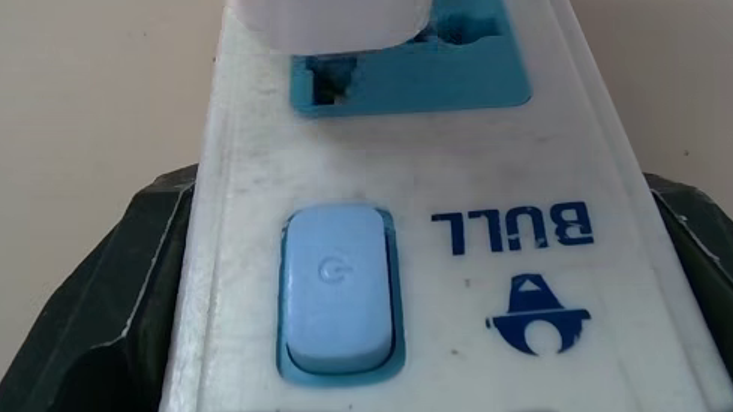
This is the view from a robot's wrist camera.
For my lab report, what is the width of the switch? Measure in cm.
1.2 cm
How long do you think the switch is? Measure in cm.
1.9 cm
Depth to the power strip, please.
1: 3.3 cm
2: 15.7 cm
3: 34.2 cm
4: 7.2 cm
4
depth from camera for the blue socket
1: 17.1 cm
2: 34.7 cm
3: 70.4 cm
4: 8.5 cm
4
